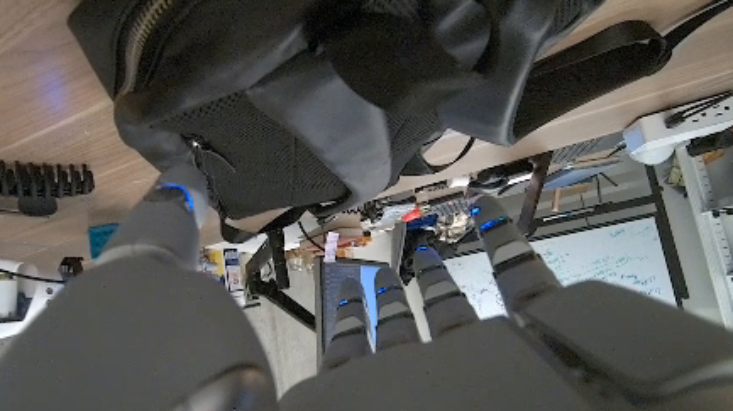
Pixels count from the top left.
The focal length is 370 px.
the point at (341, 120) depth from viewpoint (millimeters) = 228
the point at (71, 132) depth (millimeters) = 367
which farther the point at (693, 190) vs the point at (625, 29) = point at (693, 190)
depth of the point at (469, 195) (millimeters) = 1339
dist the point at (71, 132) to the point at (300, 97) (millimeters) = 326
